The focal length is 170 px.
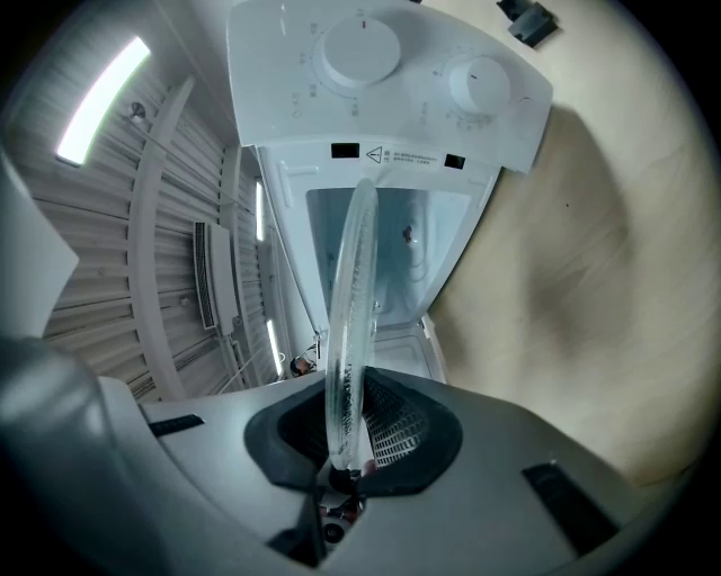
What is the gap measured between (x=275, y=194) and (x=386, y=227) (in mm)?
329

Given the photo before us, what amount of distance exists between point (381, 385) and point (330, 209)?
1.344 feet

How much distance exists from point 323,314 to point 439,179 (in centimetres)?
25.7

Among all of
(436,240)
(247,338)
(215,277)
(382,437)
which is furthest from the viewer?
(247,338)

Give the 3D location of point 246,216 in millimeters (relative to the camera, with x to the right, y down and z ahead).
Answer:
(-2372, -1489, 3041)

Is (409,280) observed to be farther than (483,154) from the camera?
Yes

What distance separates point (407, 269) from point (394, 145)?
289 mm

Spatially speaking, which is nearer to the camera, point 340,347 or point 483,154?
point 340,347

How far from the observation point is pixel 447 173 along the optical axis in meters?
0.139

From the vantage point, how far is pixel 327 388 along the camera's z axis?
0.273ft

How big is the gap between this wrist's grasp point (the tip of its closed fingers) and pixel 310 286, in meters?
0.148

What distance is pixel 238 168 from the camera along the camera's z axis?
2.422 meters

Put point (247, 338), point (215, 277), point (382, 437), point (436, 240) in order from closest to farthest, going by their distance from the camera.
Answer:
point (382, 437) → point (436, 240) → point (215, 277) → point (247, 338)

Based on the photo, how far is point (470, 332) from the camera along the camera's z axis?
0.248 meters

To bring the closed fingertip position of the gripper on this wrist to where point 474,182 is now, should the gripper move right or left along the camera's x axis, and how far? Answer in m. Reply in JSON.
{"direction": "right", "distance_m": 0.132}

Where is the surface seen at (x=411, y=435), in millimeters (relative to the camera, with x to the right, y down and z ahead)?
(24, 69, 63)

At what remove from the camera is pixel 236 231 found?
2.563 metres

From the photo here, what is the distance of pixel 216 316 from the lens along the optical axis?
6.566ft

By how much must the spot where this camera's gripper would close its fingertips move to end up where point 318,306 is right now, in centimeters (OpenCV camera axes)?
(-5.9, -2.2, 16.3)

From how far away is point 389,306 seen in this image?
0.403 m

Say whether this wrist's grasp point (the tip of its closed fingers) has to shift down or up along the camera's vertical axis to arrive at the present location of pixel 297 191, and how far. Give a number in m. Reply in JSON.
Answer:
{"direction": "up", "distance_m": 0.138}

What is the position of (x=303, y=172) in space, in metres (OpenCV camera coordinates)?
(-0.047, -0.096, 0.123)

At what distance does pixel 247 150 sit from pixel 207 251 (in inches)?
93.80

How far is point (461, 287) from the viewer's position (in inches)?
10.40

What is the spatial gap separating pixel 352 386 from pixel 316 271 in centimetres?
15.3

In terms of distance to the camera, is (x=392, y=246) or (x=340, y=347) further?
(x=392, y=246)

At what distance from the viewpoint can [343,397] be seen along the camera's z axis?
0.084m
